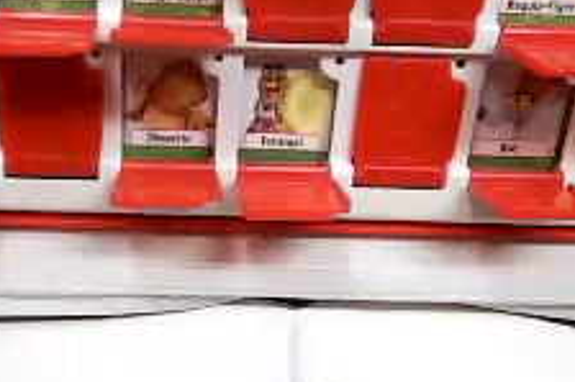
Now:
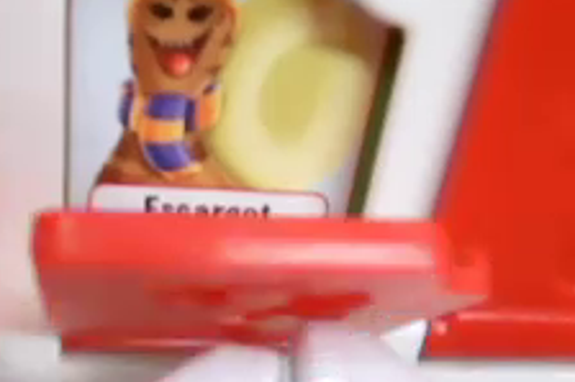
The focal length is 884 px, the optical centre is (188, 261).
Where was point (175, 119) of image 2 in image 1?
[271, 108]
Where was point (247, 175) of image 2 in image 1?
[294, 126]
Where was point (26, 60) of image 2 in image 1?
[230, 89]
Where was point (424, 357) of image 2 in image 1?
[354, 186]
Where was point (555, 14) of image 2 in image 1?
[377, 72]
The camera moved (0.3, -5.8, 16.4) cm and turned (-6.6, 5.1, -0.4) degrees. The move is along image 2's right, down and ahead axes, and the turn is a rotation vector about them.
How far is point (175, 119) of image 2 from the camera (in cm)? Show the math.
Match in image 1: (271, 108)
Lens distortion: small
Corrected for the turn = (271, 108) rotated by (6.6, -5.1, 0.4) degrees = (195, 2)
Parallax in y = 2 − 119 = -117 px
Pixels from centre = 2 − 261 = -259 px
Depth = (focal length × move down − pixels from centre × move ahead) ÷ parallax = (884 × (-5.8) − (-259) × 16.4) ÷ (-117) = (-5127.2 − (-4247.6)) ÷ (-117) = -879.6 ÷ (-117) = 7.5 cm
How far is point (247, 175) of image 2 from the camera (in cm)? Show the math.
Match in image 1: (294, 126)
Lens distortion: small
Corrected for the turn = (294, 126) rotated by (6.6, -5.1, 0.4) degrees = (218, 21)
Parallax in y = 21 − 175 = -154 px
Pixels from centre = 21 − 261 = -240 px
Depth = (focal length × move down − pixels from centre × move ahead) ÷ parallax = (884 × (-5.8) − (-240) × 16.4) ÷ (-154) = (-5127.2 − (-3936)) ÷ (-154) = -1191.2 ÷ (-154) = 7.7 cm
